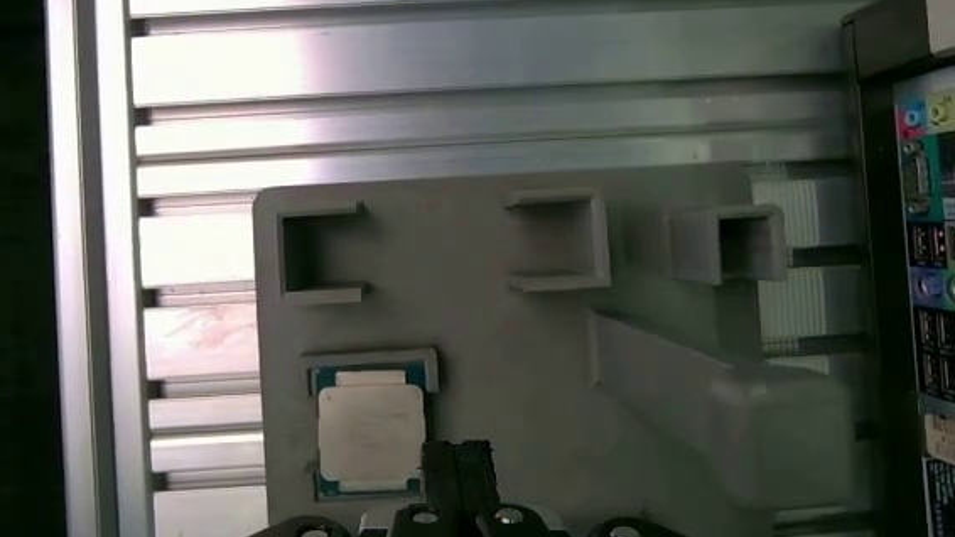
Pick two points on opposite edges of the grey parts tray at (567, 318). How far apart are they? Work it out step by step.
True size: about 21.6 cm
Edges: (262, 379), (760, 356)
Size in the image = sqrt((760 - 262)^2 + (379 - 356)^2) = 499 px
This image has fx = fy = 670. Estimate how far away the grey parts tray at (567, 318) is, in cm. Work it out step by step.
Depth = focal length * true size / size in the image = 670 * 21.6 / 499 = 29.0 cm
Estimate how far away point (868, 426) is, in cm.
29.4
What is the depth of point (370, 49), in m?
0.30
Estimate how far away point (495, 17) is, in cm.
29.8
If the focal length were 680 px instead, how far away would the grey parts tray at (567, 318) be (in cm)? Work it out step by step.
Depth = focal length * true size / size in the image = 680 * 21.6 / 499 = 29.4 cm
